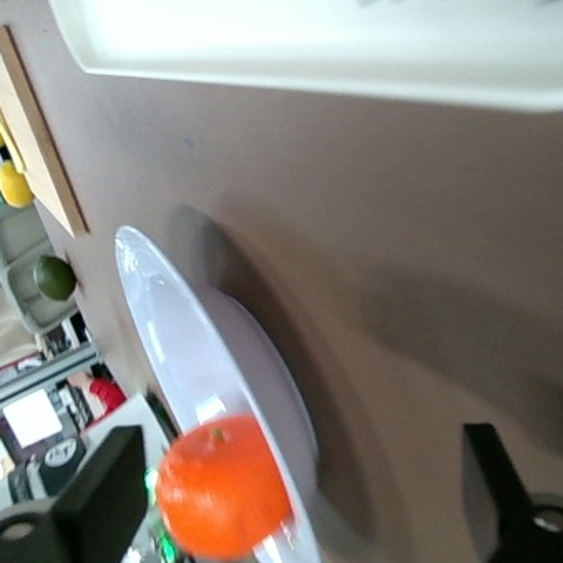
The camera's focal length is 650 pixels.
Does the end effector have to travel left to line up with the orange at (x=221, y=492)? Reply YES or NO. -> YES
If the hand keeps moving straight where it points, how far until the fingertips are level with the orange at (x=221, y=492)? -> About 13.0 centimetres along the axis.
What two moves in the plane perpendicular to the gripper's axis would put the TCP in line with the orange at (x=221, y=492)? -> The gripper should go 4.7 centimetres to the left and 9.0 centimetres down.
